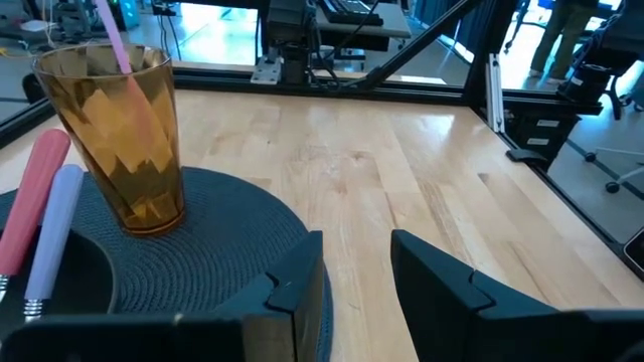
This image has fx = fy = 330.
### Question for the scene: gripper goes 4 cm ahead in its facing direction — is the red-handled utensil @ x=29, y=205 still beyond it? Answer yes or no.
yes

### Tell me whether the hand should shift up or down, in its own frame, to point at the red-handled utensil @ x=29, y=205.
down

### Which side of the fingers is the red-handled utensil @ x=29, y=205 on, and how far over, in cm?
left: 19.8 cm

